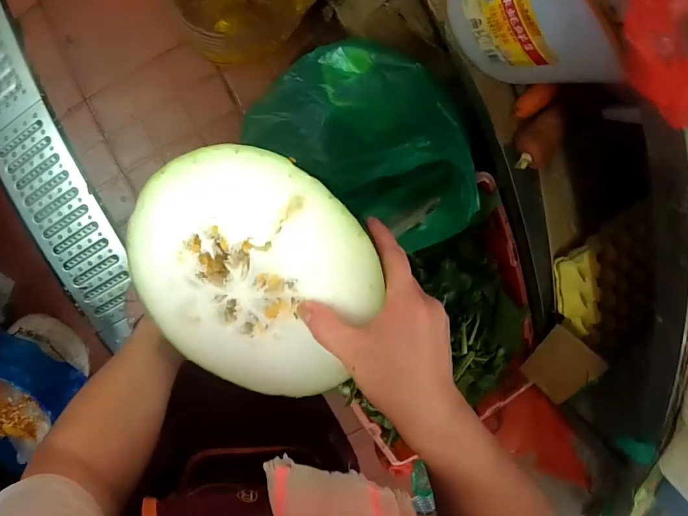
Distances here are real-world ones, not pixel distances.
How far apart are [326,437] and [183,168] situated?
0.437m

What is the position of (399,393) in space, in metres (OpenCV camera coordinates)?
(0.035, 0.081, 0.232)

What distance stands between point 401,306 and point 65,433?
29.2cm

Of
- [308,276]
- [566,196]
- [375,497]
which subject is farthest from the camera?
[566,196]

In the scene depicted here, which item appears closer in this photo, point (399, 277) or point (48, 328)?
point (399, 277)

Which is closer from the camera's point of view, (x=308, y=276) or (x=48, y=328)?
(x=308, y=276)

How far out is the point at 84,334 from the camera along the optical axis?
0.889m

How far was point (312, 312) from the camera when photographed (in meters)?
0.267

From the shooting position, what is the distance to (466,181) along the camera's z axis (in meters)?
0.434

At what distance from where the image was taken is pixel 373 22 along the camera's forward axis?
692 millimetres

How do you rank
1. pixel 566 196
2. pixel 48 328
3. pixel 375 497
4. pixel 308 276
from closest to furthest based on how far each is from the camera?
pixel 375 497, pixel 308 276, pixel 566 196, pixel 48 328

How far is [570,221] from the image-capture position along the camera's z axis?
57.6 centimetres

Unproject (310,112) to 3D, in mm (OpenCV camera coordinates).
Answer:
(-47, -226, 593)

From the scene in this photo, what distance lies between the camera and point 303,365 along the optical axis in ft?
0.975

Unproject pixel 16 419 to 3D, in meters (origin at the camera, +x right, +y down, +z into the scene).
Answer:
(-0.701, 0.357, 0.605)

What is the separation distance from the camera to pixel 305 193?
24.9 centimetres

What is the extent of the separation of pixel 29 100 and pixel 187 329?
0.850 m

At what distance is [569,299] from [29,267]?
3.908ft

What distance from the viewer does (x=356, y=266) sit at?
10.10 inches

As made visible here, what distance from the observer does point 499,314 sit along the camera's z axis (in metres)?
0.671

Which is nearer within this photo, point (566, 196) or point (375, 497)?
point (375, 497)

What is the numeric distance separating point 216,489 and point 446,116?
0.501 m

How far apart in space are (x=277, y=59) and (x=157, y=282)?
2.191 ft
